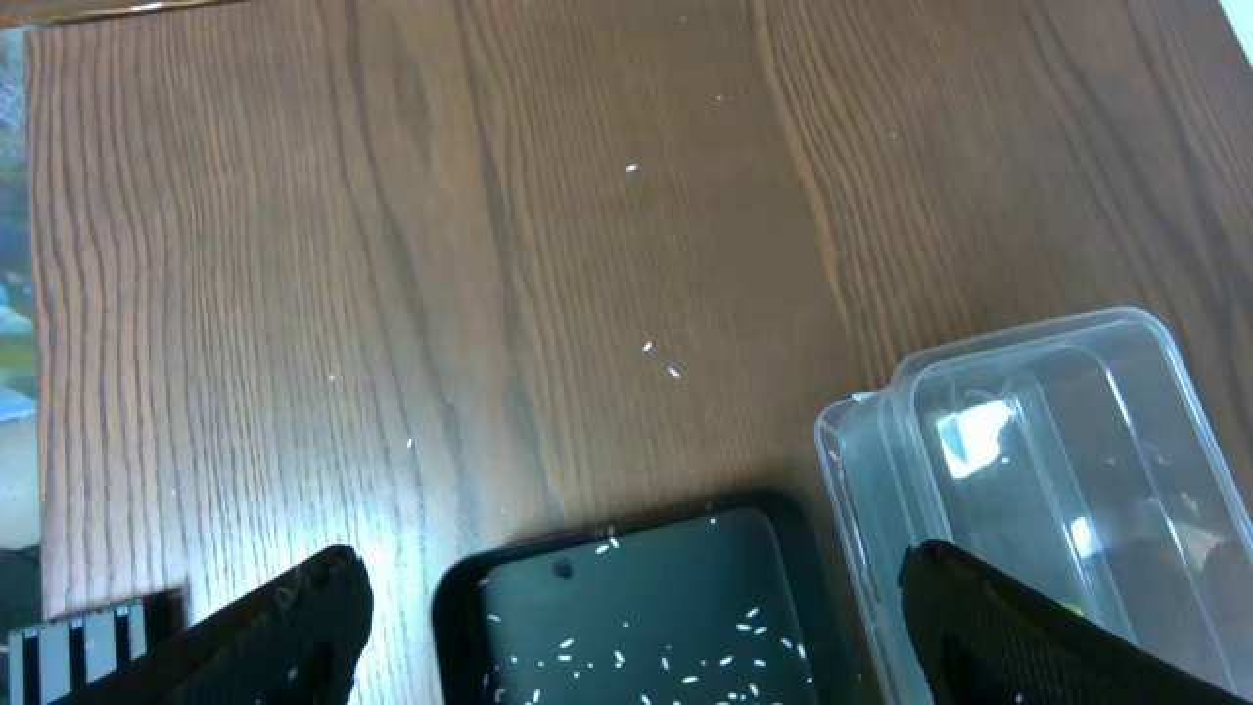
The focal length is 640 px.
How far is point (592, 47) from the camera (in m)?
0.402
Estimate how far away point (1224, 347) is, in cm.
38.9
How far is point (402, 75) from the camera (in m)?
0.388
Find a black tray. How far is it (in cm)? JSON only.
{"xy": [641, 594], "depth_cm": 33.1}
